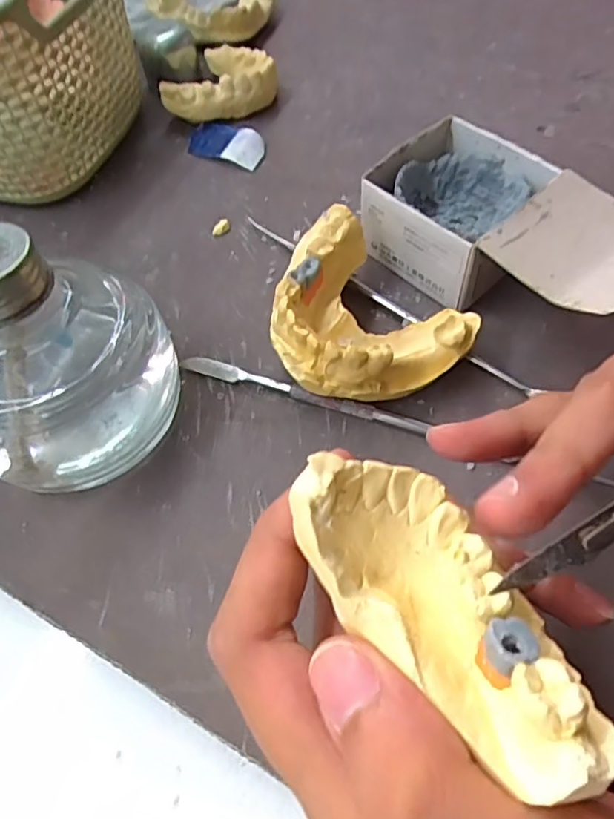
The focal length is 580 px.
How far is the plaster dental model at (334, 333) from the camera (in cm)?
20.5
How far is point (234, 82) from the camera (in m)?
0.290
